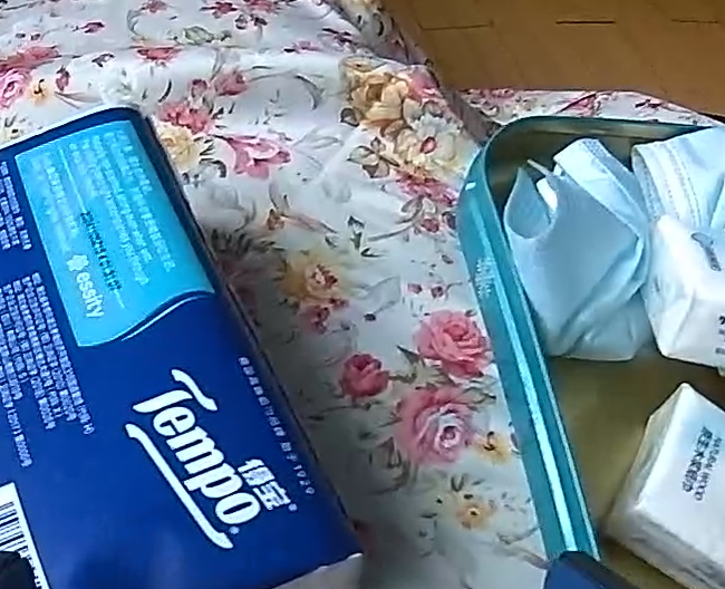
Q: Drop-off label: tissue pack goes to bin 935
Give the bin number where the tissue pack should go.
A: Bin 935
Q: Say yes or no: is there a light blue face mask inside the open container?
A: Yes, there is a light blue face mask inside it.
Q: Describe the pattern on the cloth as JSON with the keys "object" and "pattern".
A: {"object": "cloth", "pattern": "floral"}
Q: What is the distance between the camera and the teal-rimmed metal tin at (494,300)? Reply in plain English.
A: Close to 260 millimetres.
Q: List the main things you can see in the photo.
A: Tissue packs, a tin, light blue face masks, floral cloth
